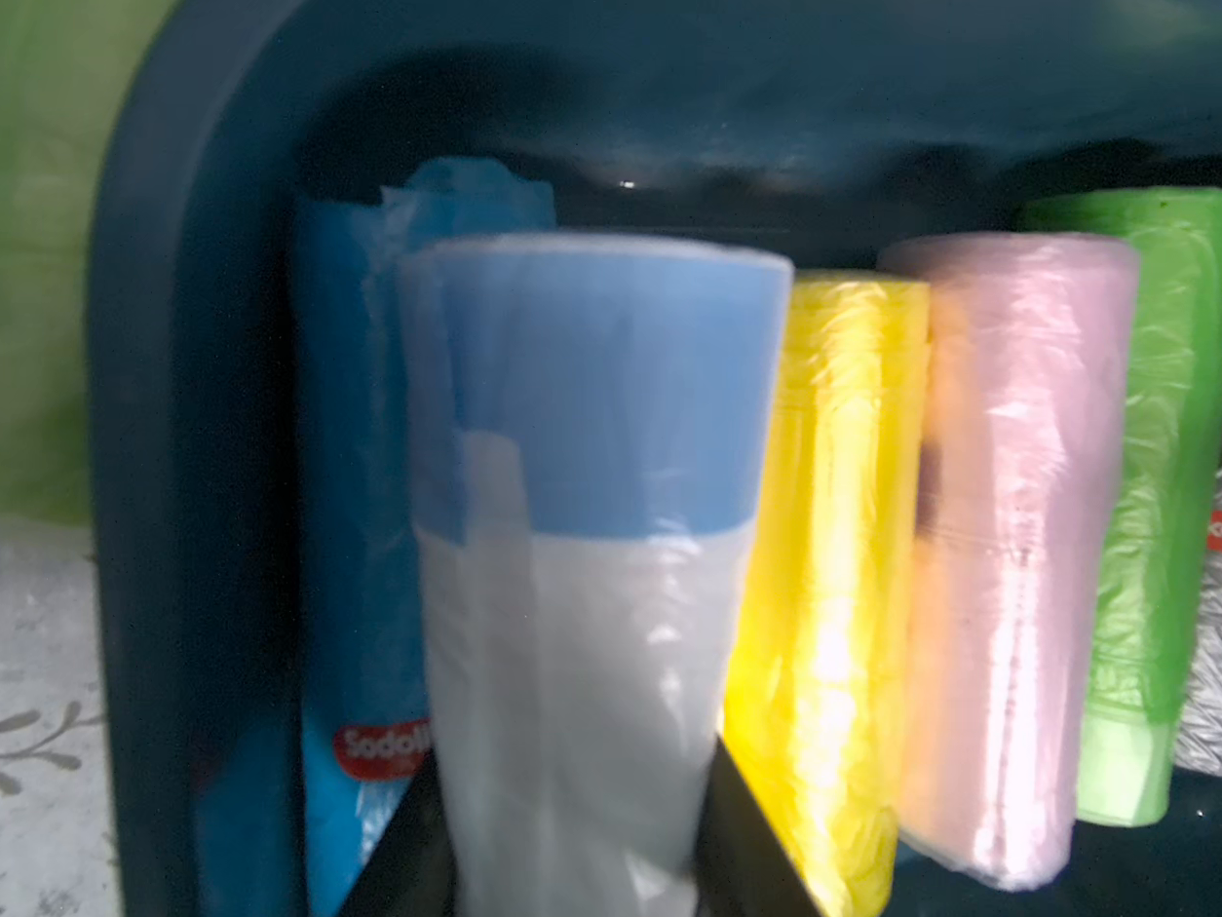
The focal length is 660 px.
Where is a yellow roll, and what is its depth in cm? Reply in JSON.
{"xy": [816, 674], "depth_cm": 12.8}
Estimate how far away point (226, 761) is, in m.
0.082
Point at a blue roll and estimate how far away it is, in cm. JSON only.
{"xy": [361, 601], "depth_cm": 9.9}
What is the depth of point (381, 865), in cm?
6.8
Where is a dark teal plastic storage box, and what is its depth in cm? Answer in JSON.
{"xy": [796, 45], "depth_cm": 10.6}
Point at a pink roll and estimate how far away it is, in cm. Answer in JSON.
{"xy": [1030, 296], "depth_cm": 12.6}
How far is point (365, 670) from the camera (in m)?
0.102
